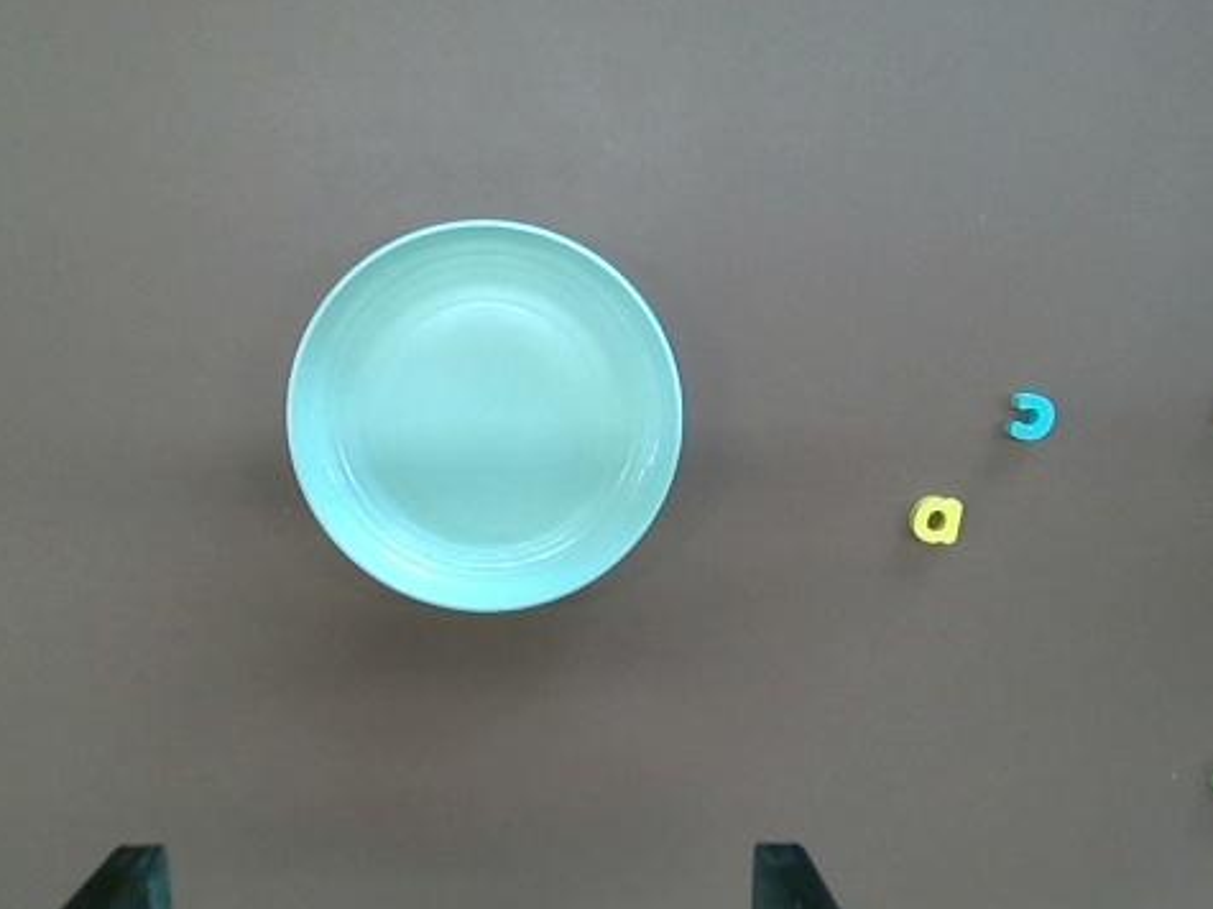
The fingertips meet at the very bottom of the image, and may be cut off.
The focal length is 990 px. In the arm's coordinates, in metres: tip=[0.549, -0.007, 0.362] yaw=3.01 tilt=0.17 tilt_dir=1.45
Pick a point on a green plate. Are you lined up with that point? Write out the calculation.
Green plate: at (481, 414)
Where the gripper would land: (503, 435)
Gap right in the picture: about -0.011 m
Gap up in the picture: about 0.011 m
Picture right, in the arm's axes = (cos(yaw), sin(yaw)) = (cos(3.01), sin(3.01)) = (-0.991, 0.131)
Picture up, in the arm's axes = (-sin(yaw), cos(yaw)) = (-0.131, -0.991)
Move = gap right * picture right + gap up * picture up = -0.011 * (-0.991, 0.131) + 0.011 * (-0.131, -0.991) = (0.009, -0.012) m
Target = tip + move = (0.549, -0.007) + (0.009, -0.012) = (0.558, -0.019) m
Length of the move = sqrt(0.009^2 + (-0.012)^2) = 0.015 m
Lined up (within 0.02 m)? 0.015 < 0.02, so yes
